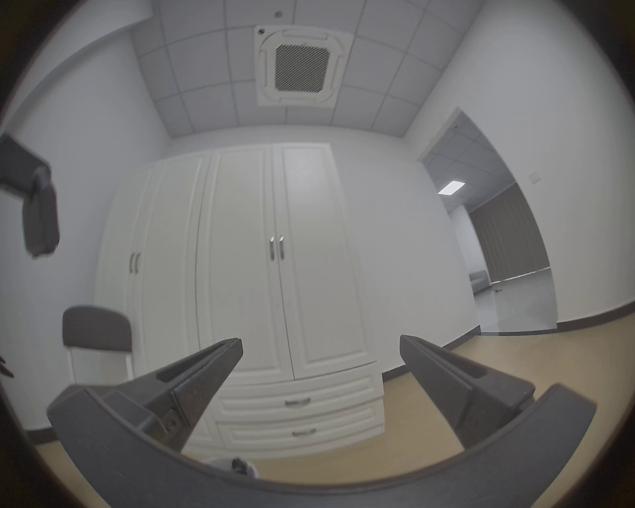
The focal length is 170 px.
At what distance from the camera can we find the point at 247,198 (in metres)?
0.84

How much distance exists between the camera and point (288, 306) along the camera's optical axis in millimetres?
727

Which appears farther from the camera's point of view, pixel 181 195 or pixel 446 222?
pixel 446 222

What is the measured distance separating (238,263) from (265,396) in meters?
0.60

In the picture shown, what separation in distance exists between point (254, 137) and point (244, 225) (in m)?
1.60

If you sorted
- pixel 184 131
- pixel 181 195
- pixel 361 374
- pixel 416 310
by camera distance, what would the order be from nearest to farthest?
pixel 361 374 < pixel 181 195 < pixel 416 310 < pixel 184 131

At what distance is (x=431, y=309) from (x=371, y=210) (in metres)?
1.13

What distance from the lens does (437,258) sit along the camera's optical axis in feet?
5.25

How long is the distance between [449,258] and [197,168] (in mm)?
2419

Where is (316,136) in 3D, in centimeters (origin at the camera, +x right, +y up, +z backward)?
(-1.3, 145.9, -186.3)

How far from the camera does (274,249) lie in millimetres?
788

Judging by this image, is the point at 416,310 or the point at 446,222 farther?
the point at 446,222

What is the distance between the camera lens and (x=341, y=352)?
0.70 meters

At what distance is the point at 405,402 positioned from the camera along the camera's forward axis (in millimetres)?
819

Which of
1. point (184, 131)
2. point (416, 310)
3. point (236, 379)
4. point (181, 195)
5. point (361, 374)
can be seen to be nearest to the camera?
point (236, 379)

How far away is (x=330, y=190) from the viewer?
3.087 ft

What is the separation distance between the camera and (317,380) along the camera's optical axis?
2.089ft

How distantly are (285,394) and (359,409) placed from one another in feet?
1.18

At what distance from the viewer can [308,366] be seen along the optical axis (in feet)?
2.18

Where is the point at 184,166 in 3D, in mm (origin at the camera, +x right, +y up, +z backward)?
(-842, 554, -841)

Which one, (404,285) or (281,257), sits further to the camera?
(404,285)

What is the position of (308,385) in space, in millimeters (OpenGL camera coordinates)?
(-40, -556, -624)

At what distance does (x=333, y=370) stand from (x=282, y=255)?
0.57m
